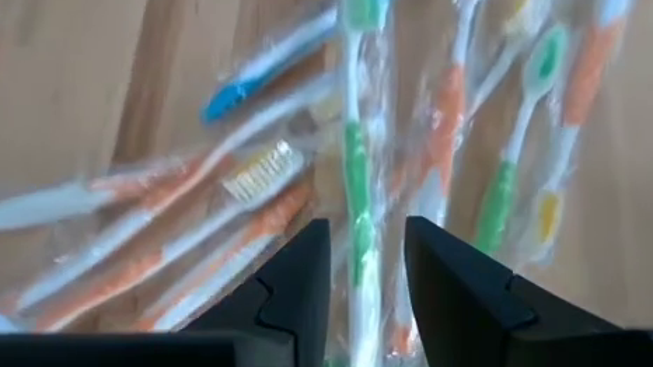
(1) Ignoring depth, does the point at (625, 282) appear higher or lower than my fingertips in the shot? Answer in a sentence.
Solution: The point at (625, 282) is lower in the shot.
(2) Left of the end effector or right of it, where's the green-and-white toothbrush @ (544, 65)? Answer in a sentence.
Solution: Aligning the TCP with the green-and-white toothbrush @ (544, 65) requires a shift to the right.
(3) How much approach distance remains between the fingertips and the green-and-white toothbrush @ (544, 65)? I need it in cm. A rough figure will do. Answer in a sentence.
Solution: The approach-axis offset between the TCP and the green-and-white toothbrush @ (544, 65) is 11 cm.
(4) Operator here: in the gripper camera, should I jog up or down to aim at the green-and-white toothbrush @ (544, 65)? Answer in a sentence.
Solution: For the fingers to point right at the green-and-white toothbrush @ (544, 65), the wrist-cam view says move up.
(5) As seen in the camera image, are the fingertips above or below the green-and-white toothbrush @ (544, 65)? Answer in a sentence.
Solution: The fingertips appear below the green-and-white toothbrush @ (544, 65) in the camera image.
